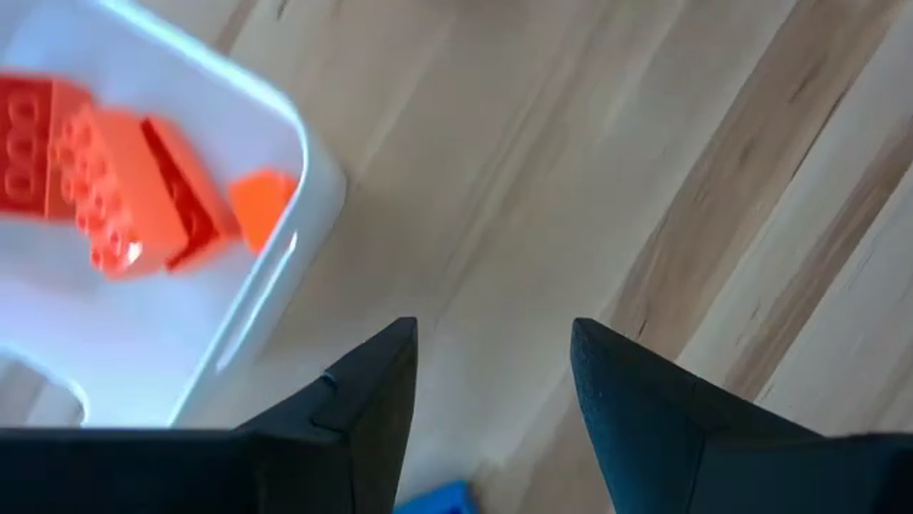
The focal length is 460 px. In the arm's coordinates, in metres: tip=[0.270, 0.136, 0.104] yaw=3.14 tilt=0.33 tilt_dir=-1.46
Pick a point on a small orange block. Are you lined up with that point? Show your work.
Small orange block: at (261, 193)
Where the gripper would land: (491, 296)
Gap right in the image: about -0.094 m
Gap up in the image: about 0.046 m
Image right, in the arm's axes = (cos(yaw), sin(yaw)) = (cos(3.14), sin(3.14)) = (-1.000, 0.002)
Image up, in the arm's axes = (-sin(yaw), cos(yaw)) = (-0.002, -1.000)
Move = gap right * image right + gap up * image up = -0.094 * (-1.000, 0.002) + 0.046 * (-0.002, -1.000) = (0.094, -0.046) m
Target = tip + move = (0.270, 0.136) + (0.094, -0.046) = (0.364, 0.090) m
Distance to move = sqrt(0.094^2 + (-0.046)^2) = 0.105 m
Lined up (within 0.02 m)? 0.105 >= 0.02, so no
